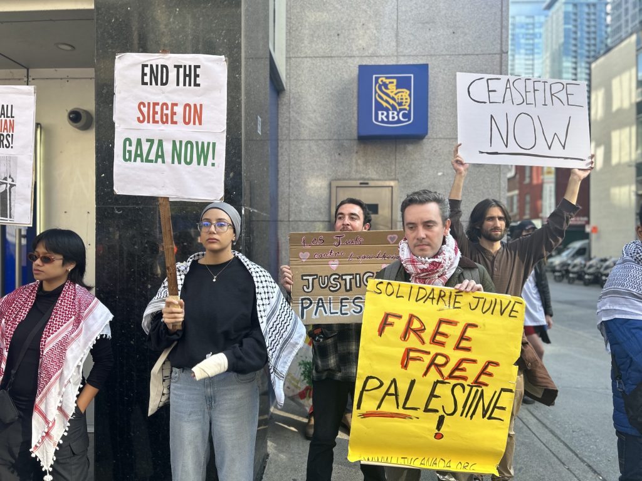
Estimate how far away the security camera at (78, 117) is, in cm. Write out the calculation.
Edge pixels: (67, 119), (93, 119)
True size ≈ 25.9 cm
Size in the image = 93 - 67 = 26 px
Focal length ≈ 500 px
Distance = focal length · true size / size in the image = 500 · 25.9 / 26 = 498.1 cm
